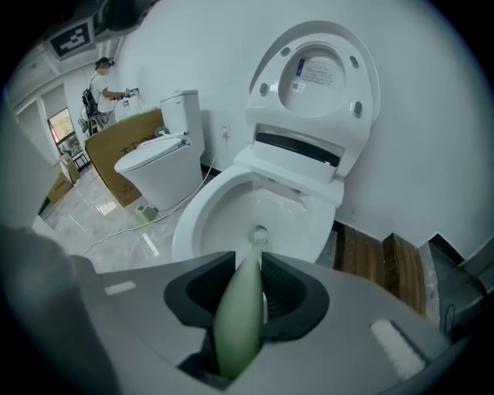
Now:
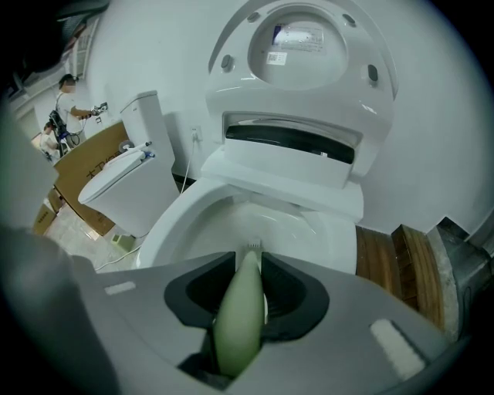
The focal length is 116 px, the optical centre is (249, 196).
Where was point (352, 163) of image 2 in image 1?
[336, 167]
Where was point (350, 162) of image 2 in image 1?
[336, 166]
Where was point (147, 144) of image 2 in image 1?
[184, 133]
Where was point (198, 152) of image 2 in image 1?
[225, 146]
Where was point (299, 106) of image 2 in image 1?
[306, 127]
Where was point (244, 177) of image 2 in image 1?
[265, 168]
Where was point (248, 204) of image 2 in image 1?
[262, 190]
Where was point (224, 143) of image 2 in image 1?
[253, 144]
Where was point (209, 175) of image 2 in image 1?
[240, 164]
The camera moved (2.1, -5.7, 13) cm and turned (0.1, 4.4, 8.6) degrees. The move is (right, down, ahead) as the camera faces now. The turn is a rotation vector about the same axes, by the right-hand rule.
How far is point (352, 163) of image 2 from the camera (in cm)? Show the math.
Match in image 1: (336, 167)
Lens distortion: too large to triangulate
Estimated depth ≈ 18.0 cm
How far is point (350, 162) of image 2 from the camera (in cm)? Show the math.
Match in image 1: (336, 166)
Lens distortion: too large to triangulate
Estimated depth ≈ 18.0 cm
